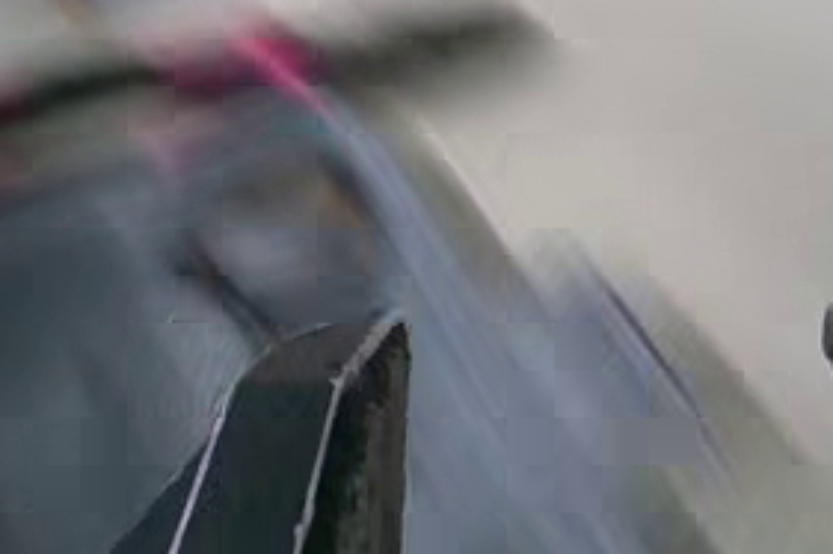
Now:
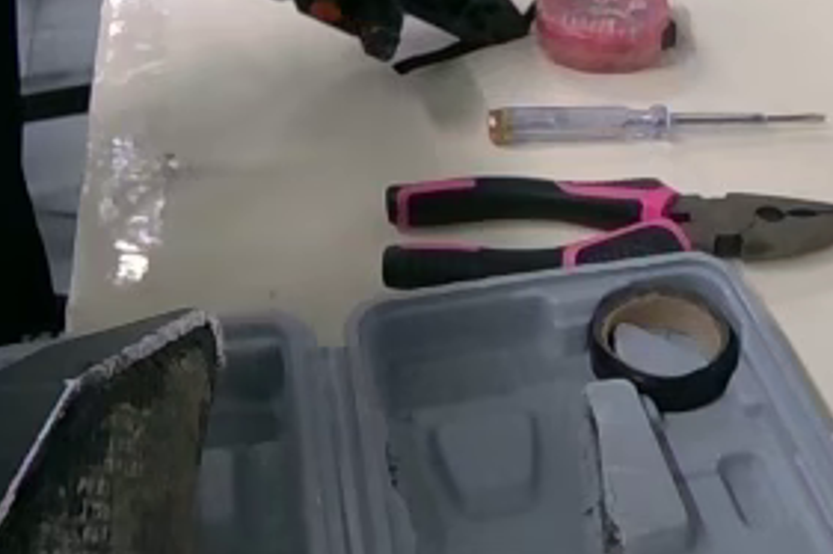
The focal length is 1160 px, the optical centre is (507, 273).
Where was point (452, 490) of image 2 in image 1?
out of view
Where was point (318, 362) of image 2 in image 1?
out of view
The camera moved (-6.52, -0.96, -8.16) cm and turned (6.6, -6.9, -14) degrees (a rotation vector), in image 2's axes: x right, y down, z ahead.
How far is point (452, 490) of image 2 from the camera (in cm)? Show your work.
Match in image 1: out of view, so can't triangulate
Depth ≈ 29.5 cm
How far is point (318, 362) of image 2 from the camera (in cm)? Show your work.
Match in image 1: out of view, so can't triangulate
Depth ≈ 32.0 cm
